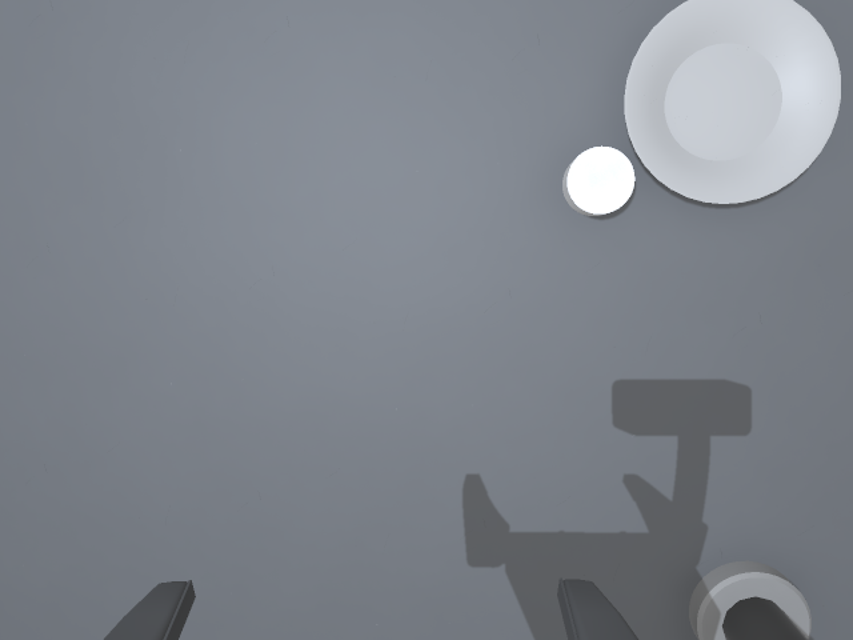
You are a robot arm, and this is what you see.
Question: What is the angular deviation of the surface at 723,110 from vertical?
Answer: 90°.

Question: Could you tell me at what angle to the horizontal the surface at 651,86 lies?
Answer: 24°.

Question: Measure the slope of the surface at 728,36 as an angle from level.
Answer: 27°.

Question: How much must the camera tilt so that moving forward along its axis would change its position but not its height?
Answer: 82°.

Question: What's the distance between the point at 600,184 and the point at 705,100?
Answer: 10 centimeters.

